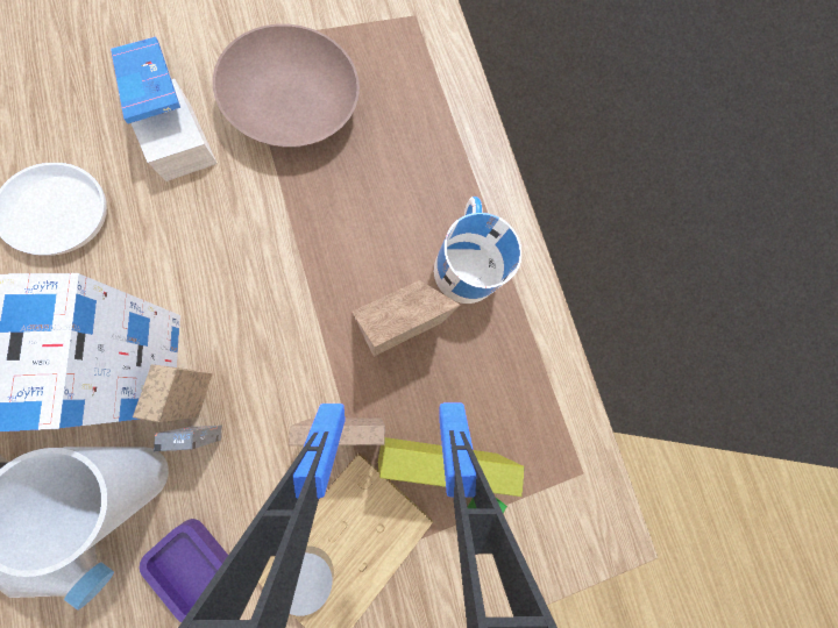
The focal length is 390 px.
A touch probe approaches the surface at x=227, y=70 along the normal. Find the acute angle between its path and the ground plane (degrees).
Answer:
37
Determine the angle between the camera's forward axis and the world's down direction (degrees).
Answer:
14
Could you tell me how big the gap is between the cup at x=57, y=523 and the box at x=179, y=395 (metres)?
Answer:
0.028
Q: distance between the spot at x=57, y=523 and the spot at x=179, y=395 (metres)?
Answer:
0.121
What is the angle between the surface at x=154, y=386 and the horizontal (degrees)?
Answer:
0
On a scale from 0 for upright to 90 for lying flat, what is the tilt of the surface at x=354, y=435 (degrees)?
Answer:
90
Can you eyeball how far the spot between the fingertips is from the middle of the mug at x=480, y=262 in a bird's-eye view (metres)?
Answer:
0.176
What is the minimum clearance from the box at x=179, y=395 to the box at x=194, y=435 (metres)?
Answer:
0.009
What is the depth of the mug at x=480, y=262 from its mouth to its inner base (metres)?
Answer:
0.069
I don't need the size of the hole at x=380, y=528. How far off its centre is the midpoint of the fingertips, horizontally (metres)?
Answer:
0.120
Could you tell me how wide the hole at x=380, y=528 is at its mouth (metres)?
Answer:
0.008
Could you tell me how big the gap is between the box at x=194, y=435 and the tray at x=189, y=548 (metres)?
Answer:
0.070
